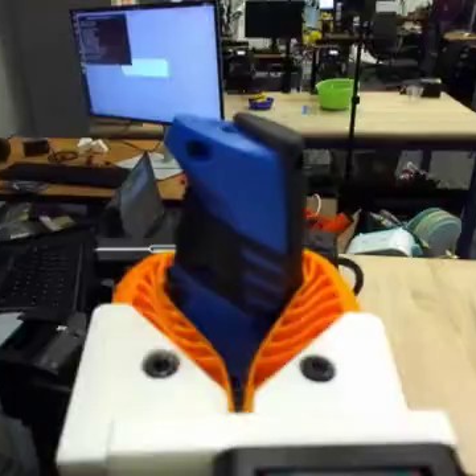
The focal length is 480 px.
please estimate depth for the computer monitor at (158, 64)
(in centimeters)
~145.9 cm.
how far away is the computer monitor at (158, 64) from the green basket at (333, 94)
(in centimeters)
~132.3 cm.
